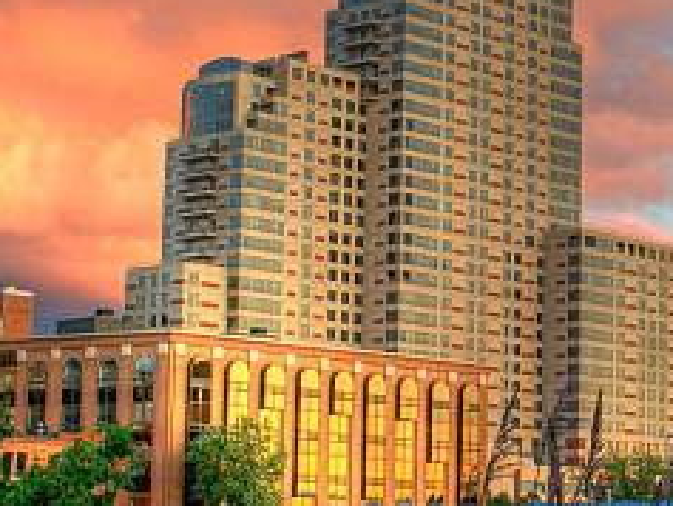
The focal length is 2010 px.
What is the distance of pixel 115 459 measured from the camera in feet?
64.9

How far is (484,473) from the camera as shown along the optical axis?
11.7 metres

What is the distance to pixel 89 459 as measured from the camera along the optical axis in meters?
19.0

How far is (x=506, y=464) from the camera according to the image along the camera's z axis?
1313 centimetres

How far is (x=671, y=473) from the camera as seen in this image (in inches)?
468

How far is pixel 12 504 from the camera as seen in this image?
60.7ft

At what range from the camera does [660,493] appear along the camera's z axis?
40.4ft

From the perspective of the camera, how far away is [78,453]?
18965 mm
